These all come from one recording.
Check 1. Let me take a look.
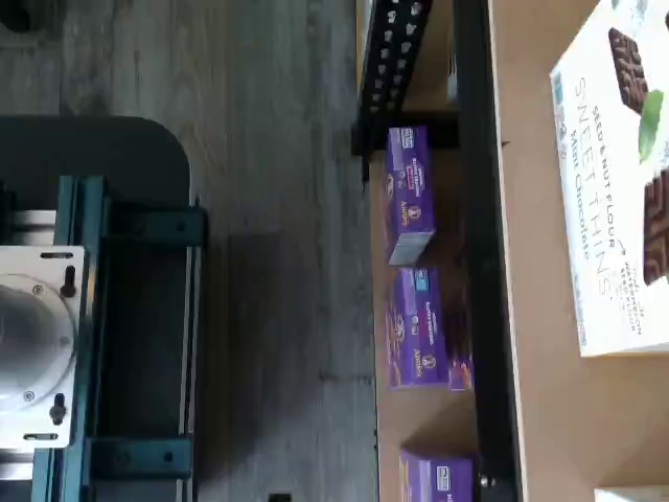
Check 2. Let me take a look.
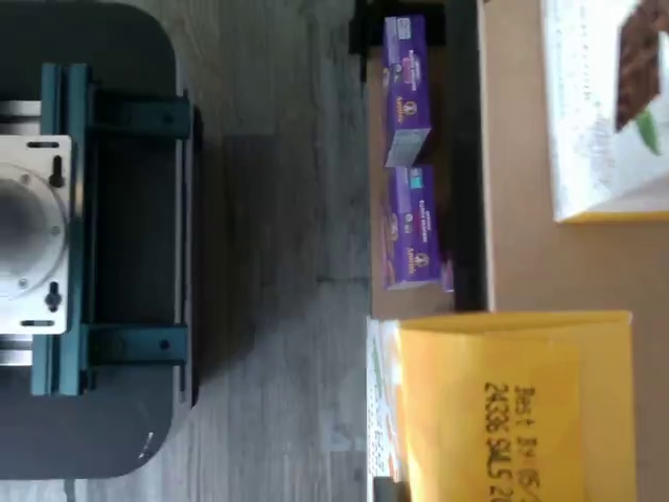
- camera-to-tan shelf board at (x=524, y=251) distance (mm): 288
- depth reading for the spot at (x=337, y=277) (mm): 1009
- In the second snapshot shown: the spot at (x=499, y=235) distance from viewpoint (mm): 289
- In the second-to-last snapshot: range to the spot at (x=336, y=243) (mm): 1034
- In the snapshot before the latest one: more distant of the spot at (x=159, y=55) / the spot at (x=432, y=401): spot at (x=159, y=55)
